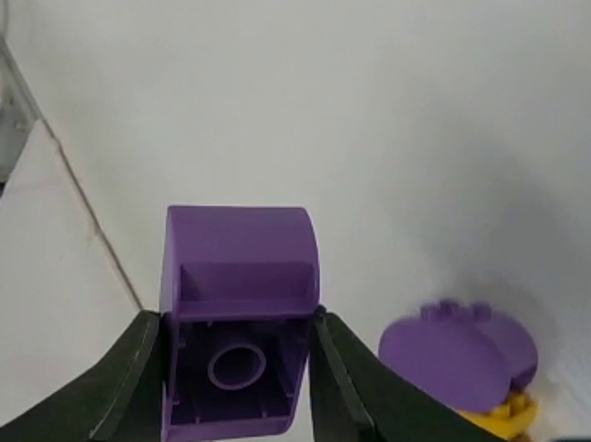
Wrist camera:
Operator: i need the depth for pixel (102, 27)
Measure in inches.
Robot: Around 19.3 inches.
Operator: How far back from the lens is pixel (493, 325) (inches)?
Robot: Around 11.3 inches.
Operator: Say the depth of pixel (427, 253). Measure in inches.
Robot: Around 12.9 inches.
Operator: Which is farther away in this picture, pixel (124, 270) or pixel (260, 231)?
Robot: Pixel (124, 270).
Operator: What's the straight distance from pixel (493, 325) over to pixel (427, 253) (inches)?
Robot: Around 2.1 inches.
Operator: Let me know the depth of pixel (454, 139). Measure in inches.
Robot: Around 12.4 inches.
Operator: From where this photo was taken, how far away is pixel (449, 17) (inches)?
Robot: Around 12.3 inches.
